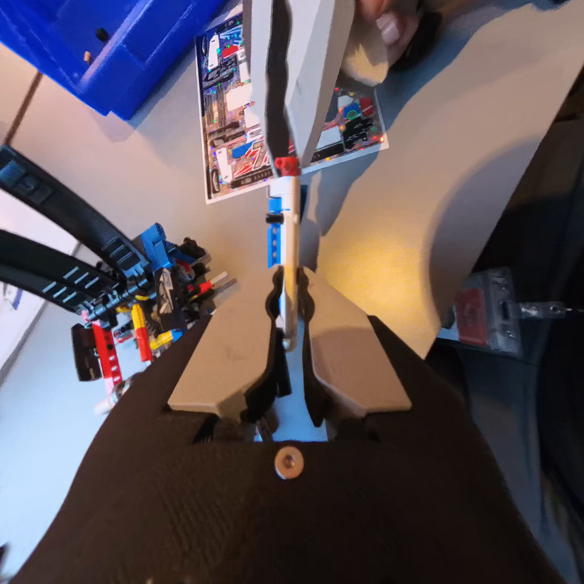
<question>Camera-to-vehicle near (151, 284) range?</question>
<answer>Close to 6.8 inches.</answer>
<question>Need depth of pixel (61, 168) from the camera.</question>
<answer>Roughly 12.0 inches.</answer>
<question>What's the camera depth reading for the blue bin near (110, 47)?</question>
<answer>It's 8.6 inches away.</answer>
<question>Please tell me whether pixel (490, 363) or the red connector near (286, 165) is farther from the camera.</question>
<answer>Pixel (490, 363) is further away.</answer>
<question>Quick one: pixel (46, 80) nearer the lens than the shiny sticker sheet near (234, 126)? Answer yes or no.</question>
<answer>No.</answer>
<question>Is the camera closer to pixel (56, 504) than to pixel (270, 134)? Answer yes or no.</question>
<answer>No.</answer>
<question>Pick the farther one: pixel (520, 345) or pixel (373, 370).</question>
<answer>Pixel (520, 345), I'd say.</answer>
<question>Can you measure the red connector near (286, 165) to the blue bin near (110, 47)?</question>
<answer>Best guess: 9.4 inches.</answer>
